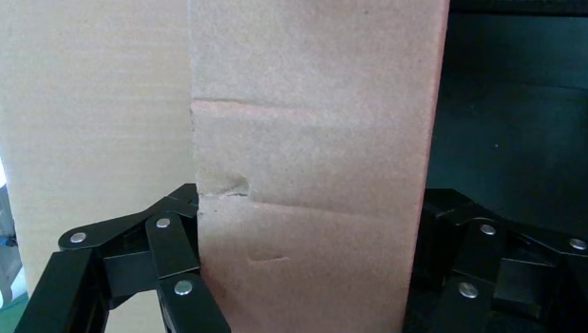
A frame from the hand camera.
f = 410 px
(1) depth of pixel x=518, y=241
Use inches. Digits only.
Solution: 4.7
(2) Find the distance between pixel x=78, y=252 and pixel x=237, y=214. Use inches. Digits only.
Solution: 1.7
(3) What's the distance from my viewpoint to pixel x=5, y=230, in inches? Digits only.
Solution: 53.2
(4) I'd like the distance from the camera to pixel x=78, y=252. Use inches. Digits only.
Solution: 4.3
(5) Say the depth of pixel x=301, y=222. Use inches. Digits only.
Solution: 4.3
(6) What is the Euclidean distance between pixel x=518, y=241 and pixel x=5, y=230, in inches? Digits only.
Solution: 63.6
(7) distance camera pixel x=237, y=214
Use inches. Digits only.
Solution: 4.4
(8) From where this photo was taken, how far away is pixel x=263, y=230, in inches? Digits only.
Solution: 4.4
